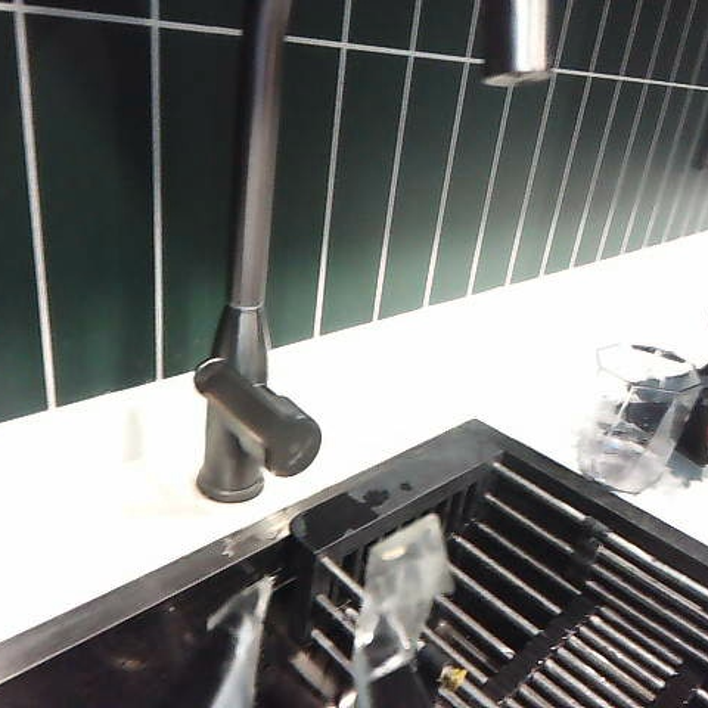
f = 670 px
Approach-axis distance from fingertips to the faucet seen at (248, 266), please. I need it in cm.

Counting only the direction the gripper points, the faucet seen at (248, 266) is ahead of the jaw tips by 31.6 centimeters.

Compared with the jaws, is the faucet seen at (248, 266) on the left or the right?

With the gripper as reference, the faucet seen at (248, 266) sits to the left.

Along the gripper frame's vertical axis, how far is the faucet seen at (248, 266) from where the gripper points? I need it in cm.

The up/down move of the end effector in its own frame that lines it up with the faucet seen at (248, 266) is 7.0 centimeters down.

